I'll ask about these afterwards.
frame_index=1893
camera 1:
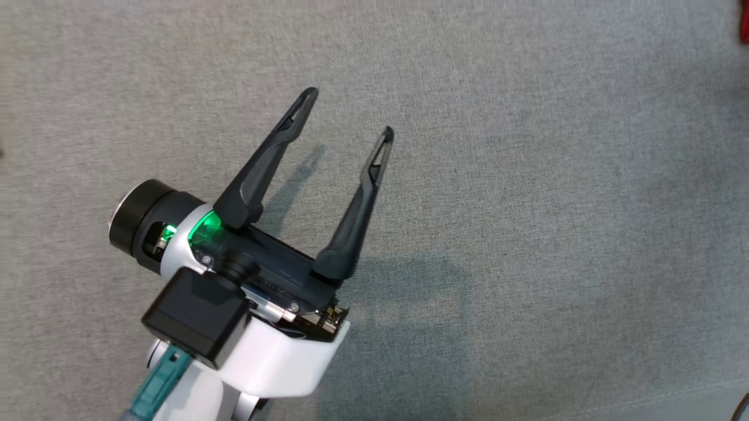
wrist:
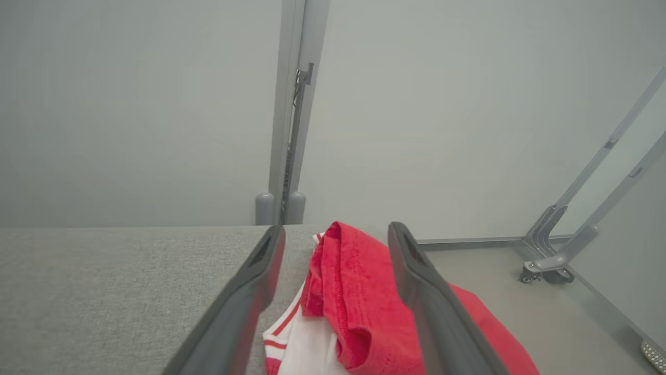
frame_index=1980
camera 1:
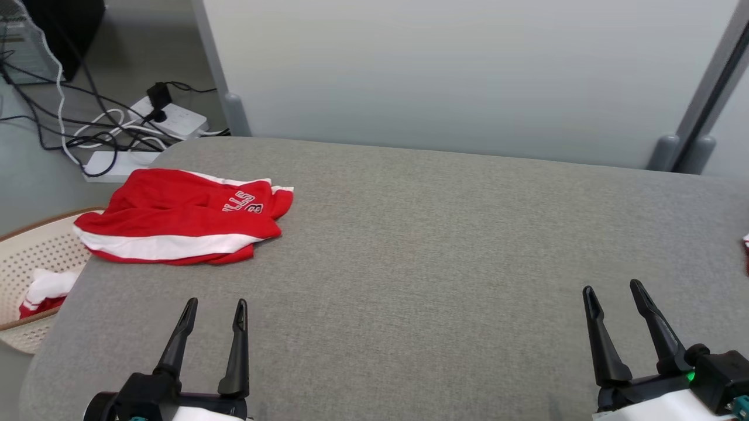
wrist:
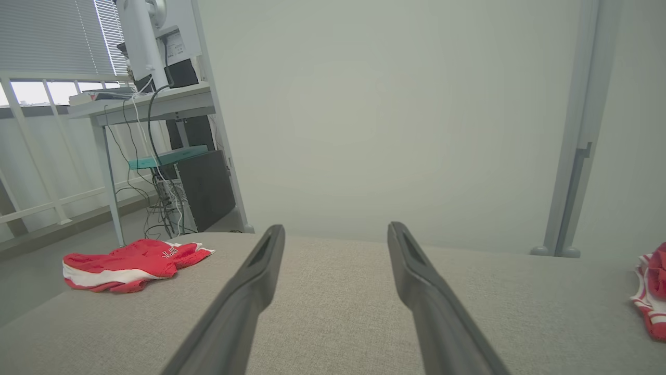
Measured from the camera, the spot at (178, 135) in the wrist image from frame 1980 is 64 inches away.
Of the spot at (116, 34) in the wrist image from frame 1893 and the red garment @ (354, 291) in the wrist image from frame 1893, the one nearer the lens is the red garment @ (354, 291) in the wrist image from frame 1893.
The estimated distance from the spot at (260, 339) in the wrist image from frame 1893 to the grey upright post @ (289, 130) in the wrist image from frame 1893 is 16 inches.
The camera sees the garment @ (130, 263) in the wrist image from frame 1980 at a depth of 18 inches.
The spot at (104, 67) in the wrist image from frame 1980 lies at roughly 73 inches from the camera.
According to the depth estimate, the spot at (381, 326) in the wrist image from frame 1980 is 11 inches from the camera.
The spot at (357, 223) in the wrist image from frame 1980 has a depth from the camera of 32 inches.
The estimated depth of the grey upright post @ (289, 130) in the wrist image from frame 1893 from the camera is 19 inches.
